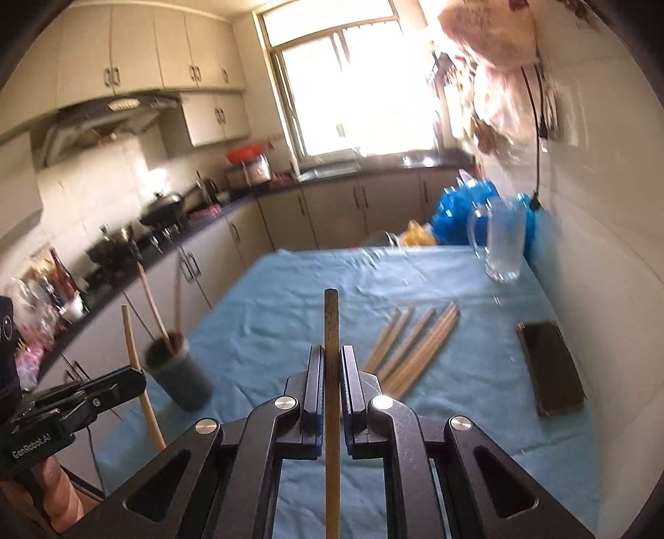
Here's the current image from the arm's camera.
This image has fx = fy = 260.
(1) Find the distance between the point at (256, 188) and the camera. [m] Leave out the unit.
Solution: 1.672
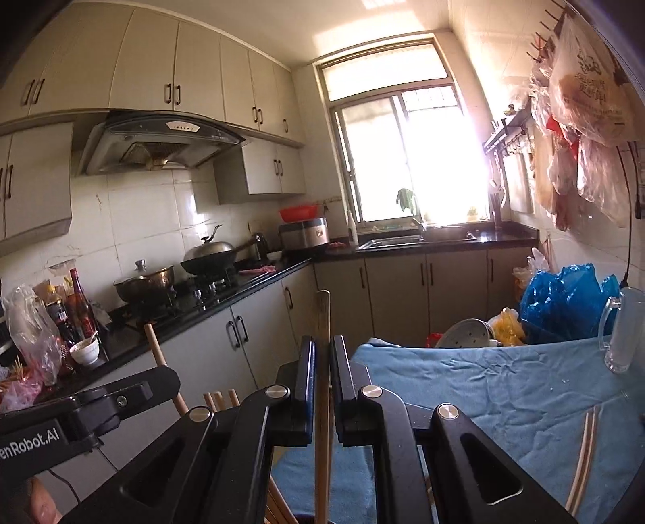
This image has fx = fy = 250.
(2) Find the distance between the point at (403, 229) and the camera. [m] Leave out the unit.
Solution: 1.848
